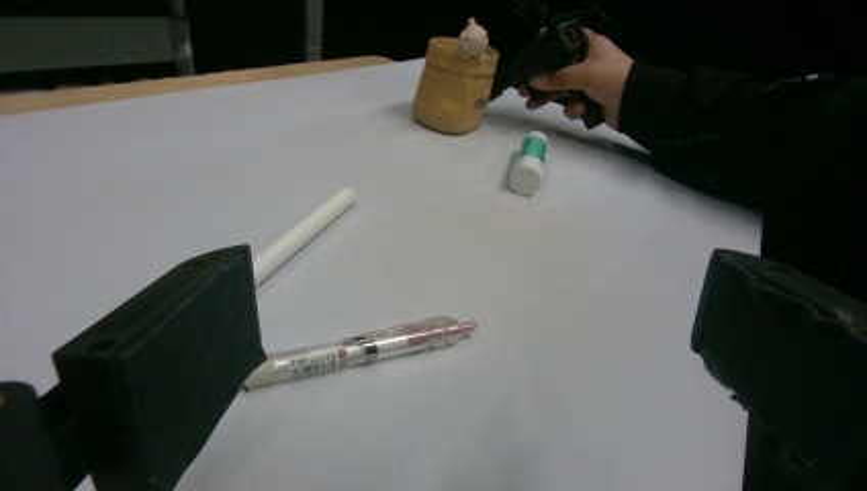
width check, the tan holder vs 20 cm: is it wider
no
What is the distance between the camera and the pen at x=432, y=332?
21.4 cm
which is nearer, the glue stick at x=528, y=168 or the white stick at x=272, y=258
the white stick
